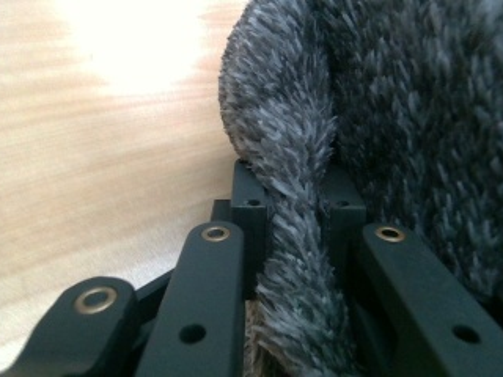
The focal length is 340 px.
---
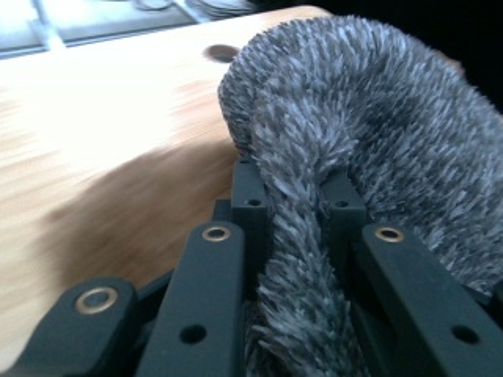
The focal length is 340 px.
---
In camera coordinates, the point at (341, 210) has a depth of 86 mm.
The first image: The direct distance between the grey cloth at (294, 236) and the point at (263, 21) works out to 67 mm.
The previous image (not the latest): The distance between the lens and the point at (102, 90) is 191 mm.
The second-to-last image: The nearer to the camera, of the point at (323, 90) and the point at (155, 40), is the point at (323, 90).
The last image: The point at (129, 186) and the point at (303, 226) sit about 225 mm from each other.
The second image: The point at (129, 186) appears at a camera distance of 282 mm.
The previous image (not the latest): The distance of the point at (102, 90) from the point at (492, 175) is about 186 mm.
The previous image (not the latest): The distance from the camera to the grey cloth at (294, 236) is 84 mm.
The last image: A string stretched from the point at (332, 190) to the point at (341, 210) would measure 10 mm.
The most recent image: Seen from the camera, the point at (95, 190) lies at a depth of 274 mm.
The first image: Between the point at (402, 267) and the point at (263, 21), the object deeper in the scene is the point at (263, 21).
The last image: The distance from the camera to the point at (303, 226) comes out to 88 mm.
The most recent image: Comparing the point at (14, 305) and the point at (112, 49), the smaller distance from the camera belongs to the point at (14, 305).
